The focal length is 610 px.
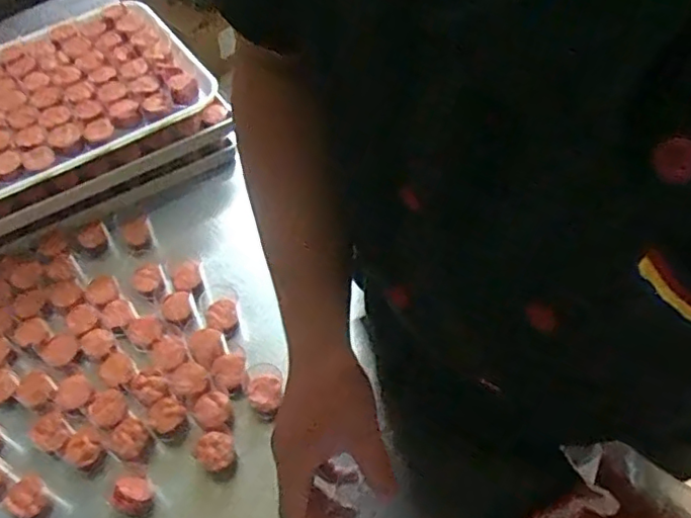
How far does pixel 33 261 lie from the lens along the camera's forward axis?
2.446 ft

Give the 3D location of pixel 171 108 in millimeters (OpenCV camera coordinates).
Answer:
(-230, -198, 786)

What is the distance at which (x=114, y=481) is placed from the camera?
1.976ft

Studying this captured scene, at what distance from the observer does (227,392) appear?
0.650m

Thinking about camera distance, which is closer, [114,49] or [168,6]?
[114,49]

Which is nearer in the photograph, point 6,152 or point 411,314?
point 411,314

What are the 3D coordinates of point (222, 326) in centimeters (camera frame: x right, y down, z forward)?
(-14.7, 8.0, 70.7)

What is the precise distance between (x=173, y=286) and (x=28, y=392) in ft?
0.661

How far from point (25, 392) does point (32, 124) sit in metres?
0.346

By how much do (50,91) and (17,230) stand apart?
198 millimetres

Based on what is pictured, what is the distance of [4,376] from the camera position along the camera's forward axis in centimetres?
65.6

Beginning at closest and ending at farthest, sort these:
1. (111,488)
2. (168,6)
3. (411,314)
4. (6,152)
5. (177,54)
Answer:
(411,314) → (111,488) → (6,152) → (177,54) → (168,6)

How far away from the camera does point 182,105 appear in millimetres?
796

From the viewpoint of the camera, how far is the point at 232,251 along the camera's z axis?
0.851 meters

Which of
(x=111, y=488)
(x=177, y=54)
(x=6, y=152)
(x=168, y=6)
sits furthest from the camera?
(x=168, y=6)

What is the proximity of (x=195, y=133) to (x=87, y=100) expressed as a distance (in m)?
0.148

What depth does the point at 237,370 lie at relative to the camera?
660 mm

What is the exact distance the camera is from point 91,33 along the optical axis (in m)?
0.880

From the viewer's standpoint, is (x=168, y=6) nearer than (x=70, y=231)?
No

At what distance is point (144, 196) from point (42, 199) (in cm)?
13.1

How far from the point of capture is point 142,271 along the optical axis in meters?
0.742

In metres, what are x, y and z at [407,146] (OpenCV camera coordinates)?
(0.046, -0.085, 0.469)

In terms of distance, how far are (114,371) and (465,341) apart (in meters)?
0.427
